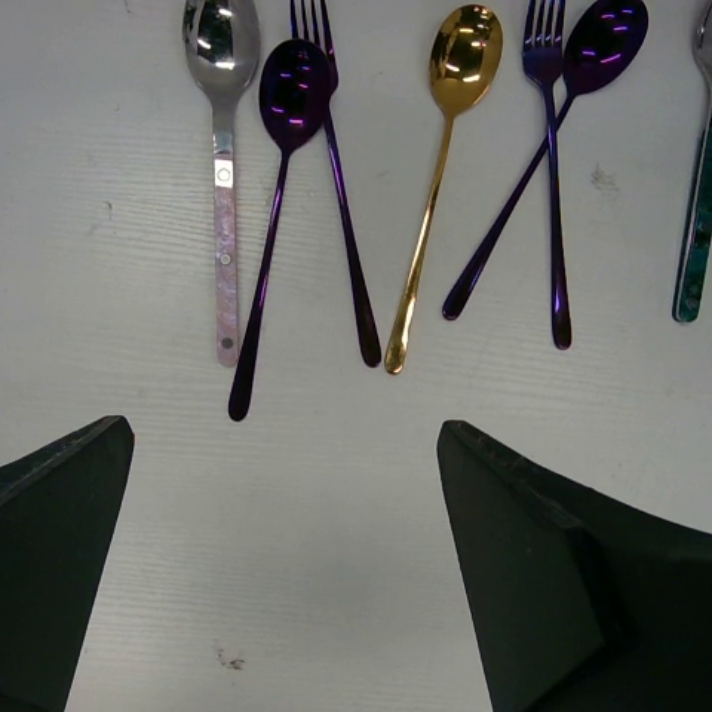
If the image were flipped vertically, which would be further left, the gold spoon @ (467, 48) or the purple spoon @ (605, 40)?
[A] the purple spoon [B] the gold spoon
[B]

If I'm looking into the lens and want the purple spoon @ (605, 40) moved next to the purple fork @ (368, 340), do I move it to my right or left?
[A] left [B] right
[B]

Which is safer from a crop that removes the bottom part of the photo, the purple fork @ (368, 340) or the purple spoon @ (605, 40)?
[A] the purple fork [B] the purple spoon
[B]

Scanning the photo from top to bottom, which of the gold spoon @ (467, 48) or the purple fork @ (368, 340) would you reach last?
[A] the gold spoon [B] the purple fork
[B]

